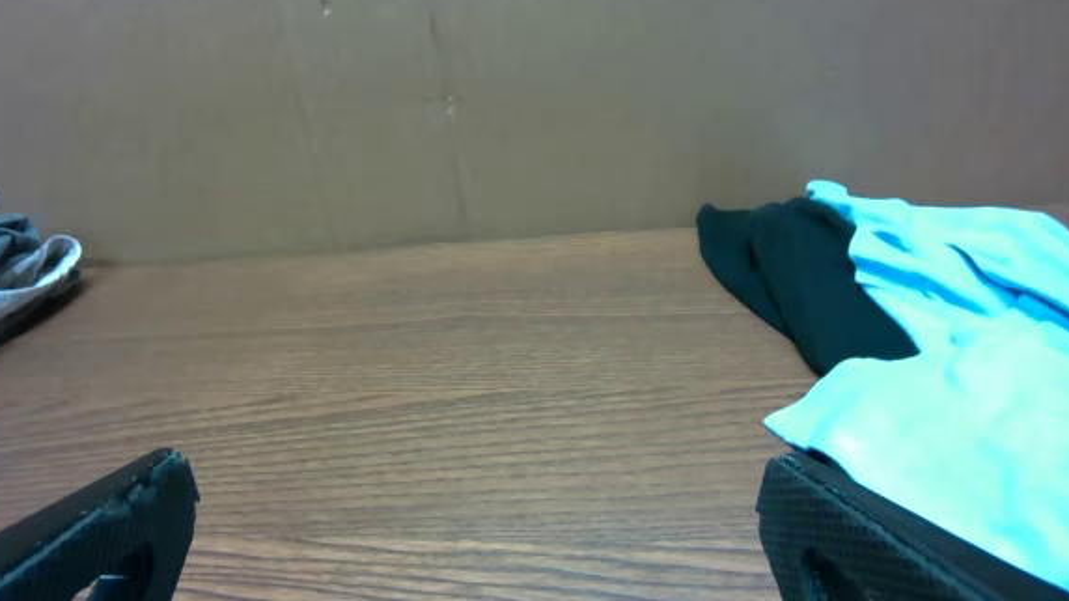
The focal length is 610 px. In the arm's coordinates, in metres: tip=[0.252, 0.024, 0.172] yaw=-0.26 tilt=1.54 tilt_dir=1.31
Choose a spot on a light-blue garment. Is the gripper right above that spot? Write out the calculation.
Light-blue garment: pixel (943, 424)
Going straight down, the gripper lands: below the image
Error right in the image: about 0.214 m
Error up in the image: about 0.164 m
Image right, in the arm's axes = (cos(yaw), sin(yaw)) = (cos(-0.26), sin(-0.26)) = (0.966, -0.257)
Image up, in the arm's axes = (-sin(yaw), cos(yaw)) = (0.257, 0.966)
Move = error right * image right + error up * image up = 0.214 * (0.966, -0.257) + 0.164 * (0.257, 0.966) = (0.249, 0.103) m
New position = tip + move = (0.252, 0.024) + (0.249, 0.103) = (0.501, 0.127) m
Length of the move = sqrt(0.249^2 + 0.103^2) = 0.269 m
Lined up (within 0.02 m)? 0.269 >= 0.02, so no
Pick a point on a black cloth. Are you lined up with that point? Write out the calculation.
Black cloth: pixel (773, 247)
Going straight down, the gripper lands: below the image
Error right in the image: about 0.215 m
Error up in the image: about 0.362 m
Image right, in the arm's axes = (cos(yaw), sin(yaw)) = (cos(-0.26), sin(-0.26)) = (0.966, -0.257)
Image up, in the arm's axes = (-sin(yaw), cos(yaw)) = (0.257, 0.966)
Move = error right * image right + error up * image up = 0.215 * (0.966, -0.257) + 0.362 * (0.257, 0.966) = (0.301, 0.294) m
New position = tip + move = (0.252, 0.024) + (0.301, 0.294) = (0.553, 0.318) m
Length of the move = sqrt(0.301^2 + 0.294^2) = 0.421 m
Lined up (within 0.02 m)? 0.421 >= 0.02, so no
